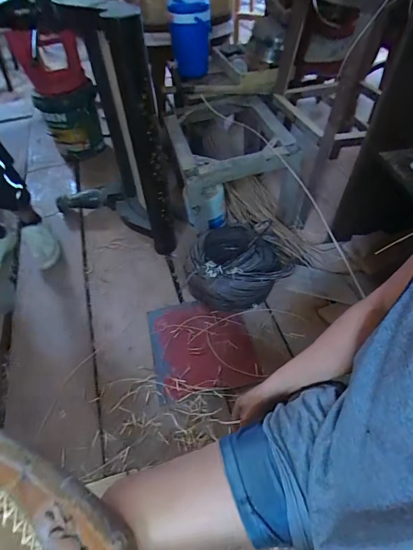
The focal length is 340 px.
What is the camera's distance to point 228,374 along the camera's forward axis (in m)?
0.966

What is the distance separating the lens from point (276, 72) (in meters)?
1.283

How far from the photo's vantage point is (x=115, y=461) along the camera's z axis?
33.09 inches

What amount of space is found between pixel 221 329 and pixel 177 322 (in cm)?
14.2

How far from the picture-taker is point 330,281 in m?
1.066

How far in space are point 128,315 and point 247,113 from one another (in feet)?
2.891

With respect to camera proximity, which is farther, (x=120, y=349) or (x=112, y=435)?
(x=120, y=349)

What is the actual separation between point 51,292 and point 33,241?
19.2 centimetres

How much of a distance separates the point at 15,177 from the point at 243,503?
3.426 ft

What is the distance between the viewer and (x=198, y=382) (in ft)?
3.130

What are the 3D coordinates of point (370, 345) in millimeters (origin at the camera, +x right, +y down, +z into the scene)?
(175, 75, 359)

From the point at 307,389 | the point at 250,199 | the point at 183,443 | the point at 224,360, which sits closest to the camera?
the point at 307,389

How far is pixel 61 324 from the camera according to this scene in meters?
1.056

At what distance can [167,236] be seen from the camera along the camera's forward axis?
1265mm

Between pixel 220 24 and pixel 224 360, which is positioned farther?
pixel 220 24

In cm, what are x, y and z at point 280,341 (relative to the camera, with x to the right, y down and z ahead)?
(23.0, 20.6, 104.3)

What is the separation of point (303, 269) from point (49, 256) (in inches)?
33.99

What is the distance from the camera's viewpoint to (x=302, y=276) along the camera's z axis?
1.061 metres

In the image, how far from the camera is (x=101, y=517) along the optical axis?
1.152 ft

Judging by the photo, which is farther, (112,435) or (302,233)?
(302,233)

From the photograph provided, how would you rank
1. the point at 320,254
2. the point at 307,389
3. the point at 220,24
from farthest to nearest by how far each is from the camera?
the point at 220,24 > the point at 320,254 > the point at 307,389

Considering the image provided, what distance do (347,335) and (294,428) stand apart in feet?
0.495

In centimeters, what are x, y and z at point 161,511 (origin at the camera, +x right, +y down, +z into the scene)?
(-5.1, 26.8, 37.9)
